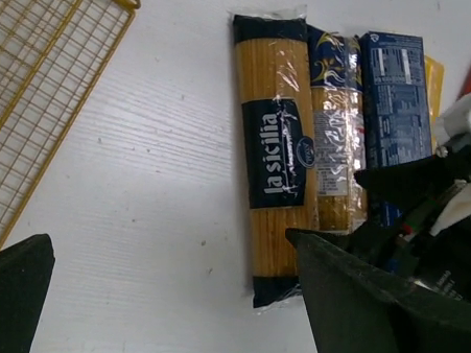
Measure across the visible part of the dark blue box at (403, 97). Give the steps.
Real span ≈ 6.9 cm
Opposite edges: (365, 100), (426, 96)
Apparent span = √((426 − 365)² + (100 − 96)²) = 61 px
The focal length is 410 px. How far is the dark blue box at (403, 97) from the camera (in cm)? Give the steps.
Distance = focal length × real span ÷ apparent span = 410 × 6.9 ÷ 61 = 46.4 cm
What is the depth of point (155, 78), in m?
0.371
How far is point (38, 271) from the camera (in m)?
0.137
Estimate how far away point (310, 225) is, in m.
0.391
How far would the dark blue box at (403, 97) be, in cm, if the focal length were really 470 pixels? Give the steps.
Distance = focal length × real span ÷ apparent span = 470 × 6.9 ÷ 61 = 53.2 cm
